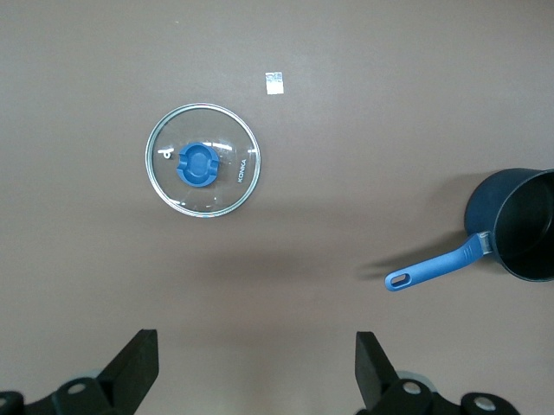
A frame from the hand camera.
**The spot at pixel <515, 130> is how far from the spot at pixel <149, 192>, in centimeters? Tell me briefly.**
approx 58.8 cm

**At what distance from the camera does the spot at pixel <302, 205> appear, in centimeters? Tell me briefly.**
Maybe 53.6 cm.

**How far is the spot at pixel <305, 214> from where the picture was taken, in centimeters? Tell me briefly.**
The depth is 54.0 cm.

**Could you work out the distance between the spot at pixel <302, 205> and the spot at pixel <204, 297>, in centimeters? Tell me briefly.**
Approximately 22.4 cm.

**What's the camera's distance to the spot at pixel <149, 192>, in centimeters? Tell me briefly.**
It's 51.7 cm away.

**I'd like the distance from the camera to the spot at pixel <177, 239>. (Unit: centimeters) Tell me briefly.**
The camera is 53.5 cm from the spot at pixel <177, 239>.

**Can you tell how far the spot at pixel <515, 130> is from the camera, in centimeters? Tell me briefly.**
Somewhere near 53.2 cm.

